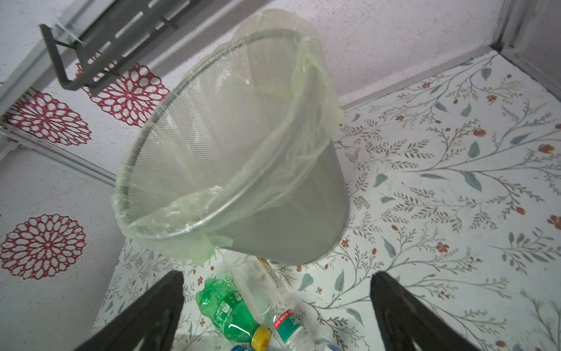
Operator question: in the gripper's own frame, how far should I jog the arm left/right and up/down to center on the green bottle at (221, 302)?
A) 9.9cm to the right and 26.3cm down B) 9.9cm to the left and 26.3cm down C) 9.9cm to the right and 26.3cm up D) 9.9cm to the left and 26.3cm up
B
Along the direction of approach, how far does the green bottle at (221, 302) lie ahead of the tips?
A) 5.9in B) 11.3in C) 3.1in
A
